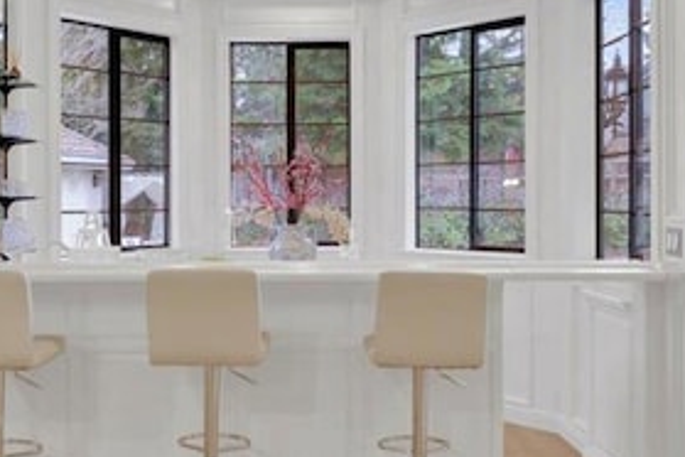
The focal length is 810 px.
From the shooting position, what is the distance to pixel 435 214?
5.76m

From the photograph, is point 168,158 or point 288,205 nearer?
point 288,205

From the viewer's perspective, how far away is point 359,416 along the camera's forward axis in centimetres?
354

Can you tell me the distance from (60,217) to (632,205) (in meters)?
3.35

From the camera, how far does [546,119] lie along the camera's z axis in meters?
5.11

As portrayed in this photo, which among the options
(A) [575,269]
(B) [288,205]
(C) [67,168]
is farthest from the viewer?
(C) [67,168]

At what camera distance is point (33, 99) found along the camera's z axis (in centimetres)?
480

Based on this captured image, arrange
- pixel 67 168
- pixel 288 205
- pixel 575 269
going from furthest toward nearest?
1. pixel 67 168
2. pixel 288 205
3. pixel 575 269

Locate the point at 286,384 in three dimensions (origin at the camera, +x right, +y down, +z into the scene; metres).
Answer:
(-0.25, 0.67, 3.52)

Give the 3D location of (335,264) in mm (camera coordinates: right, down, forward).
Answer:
(-38, 152, 3526)

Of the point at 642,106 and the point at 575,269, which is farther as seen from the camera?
the point at 642,106

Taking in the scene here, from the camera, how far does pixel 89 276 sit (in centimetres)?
319

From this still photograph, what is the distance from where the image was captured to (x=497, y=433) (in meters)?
3.60

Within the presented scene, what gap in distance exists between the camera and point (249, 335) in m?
3.01

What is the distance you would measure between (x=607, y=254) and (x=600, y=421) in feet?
3.13

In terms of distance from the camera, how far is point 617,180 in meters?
4.57

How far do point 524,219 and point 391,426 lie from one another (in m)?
2.17

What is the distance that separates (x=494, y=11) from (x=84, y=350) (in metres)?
3.39

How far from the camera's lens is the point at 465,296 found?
9.96ft

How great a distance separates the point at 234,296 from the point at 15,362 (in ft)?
2.75

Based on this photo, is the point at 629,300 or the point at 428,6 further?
the point at 428,6

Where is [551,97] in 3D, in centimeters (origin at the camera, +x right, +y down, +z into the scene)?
(128, -81, 508)

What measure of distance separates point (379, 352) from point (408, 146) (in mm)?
2936
